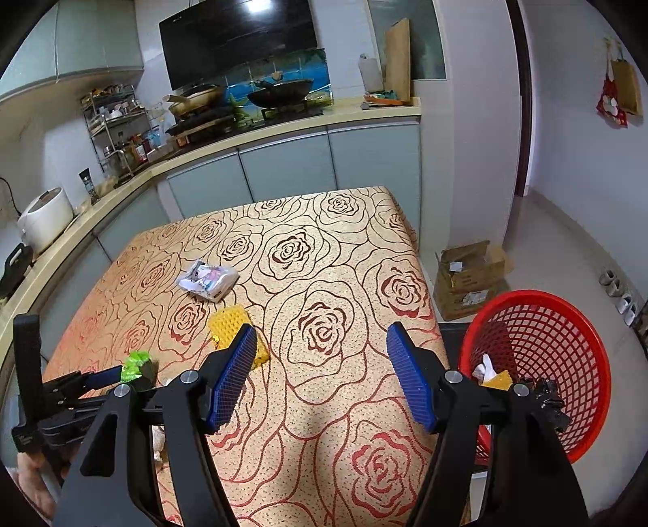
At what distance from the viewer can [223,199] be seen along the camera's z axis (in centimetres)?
100.3

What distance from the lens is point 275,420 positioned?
0.173 meters

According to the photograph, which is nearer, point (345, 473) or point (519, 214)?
point (345, 473)

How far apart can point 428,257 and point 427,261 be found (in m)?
0.026

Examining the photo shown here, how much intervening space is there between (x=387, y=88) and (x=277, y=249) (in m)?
1.074

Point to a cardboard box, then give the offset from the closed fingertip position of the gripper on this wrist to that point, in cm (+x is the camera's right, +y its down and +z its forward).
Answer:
(470,276), offset (56.8, 0.1, 70.6)

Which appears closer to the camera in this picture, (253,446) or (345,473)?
(345,473)

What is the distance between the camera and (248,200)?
3.340 ft

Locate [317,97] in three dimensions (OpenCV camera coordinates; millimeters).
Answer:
(-24, -968, 1195)

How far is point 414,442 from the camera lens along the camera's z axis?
0.140 metres

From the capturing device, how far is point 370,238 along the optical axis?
339 millimetres

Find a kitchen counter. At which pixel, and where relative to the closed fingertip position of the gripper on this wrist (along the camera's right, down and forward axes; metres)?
(284, 126), offset (-0.146, -0.572, 0.712)

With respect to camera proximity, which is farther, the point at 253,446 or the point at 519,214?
the point at 519,214

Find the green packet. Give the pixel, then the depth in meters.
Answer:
(136, 365), 0.196 meters

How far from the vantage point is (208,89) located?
858 millimetres

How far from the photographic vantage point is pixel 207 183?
950 millimetres

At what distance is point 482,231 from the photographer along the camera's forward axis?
878 mm

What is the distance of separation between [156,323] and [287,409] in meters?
0.224

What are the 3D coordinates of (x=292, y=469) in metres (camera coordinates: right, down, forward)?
(-0.022, 0.150, 0.139)

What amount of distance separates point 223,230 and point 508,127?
95.3cm

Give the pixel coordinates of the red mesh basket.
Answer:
(567, 337)
